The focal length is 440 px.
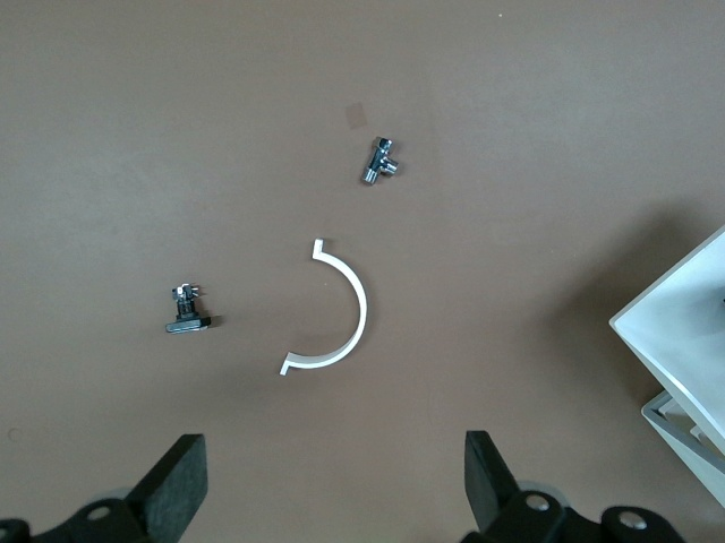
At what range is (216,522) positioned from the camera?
664 millimetres

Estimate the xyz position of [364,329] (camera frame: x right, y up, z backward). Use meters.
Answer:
(-0.003, -0.074, -0.606)

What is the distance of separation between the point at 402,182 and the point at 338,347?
241mm

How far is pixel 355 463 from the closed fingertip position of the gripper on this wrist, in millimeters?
521

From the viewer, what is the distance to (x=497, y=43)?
538 millimetres

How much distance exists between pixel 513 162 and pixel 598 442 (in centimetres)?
41.6

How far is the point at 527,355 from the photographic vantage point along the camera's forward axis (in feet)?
1.987

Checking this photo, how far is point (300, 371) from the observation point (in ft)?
2.031

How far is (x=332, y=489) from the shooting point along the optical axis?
0.648m

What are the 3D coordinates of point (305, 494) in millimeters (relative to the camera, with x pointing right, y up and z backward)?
(-91, -327, -652)

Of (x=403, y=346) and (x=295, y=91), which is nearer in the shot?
(x=295, y=91)

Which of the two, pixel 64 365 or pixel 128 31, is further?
pixel 64 365

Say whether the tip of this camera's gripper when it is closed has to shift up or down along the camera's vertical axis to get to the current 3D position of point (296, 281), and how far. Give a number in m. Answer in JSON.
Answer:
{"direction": "up", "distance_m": 0.056}

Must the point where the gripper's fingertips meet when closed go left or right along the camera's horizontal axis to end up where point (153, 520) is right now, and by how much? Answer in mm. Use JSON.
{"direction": "left", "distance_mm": 46}

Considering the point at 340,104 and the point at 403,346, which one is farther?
the point at 403,346

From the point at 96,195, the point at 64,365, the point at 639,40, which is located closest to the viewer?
the point at 639,40

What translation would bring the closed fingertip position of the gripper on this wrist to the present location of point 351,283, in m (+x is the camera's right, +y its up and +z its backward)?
(-0.009, 0.053, -0.419)

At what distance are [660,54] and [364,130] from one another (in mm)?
375

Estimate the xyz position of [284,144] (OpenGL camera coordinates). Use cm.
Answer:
(-10.5, 17.1, -56.7)

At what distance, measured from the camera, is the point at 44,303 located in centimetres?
61.5

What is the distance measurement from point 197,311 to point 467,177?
408 millimetres

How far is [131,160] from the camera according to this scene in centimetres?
57.7

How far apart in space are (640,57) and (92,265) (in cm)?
76.4

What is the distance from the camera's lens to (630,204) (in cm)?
56.6

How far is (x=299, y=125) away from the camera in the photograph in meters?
0.563

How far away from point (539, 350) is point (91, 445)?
2.196 ft

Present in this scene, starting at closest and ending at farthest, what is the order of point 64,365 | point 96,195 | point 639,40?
point 639,40 → point 96,195 → point 64,365
